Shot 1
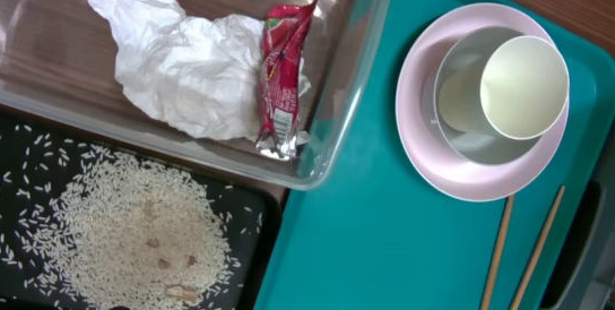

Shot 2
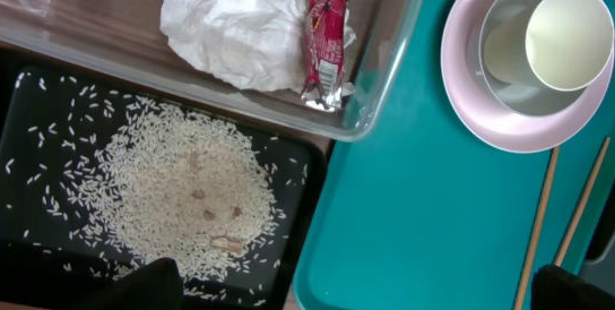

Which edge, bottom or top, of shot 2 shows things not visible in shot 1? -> bottom
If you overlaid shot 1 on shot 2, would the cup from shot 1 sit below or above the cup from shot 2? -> below
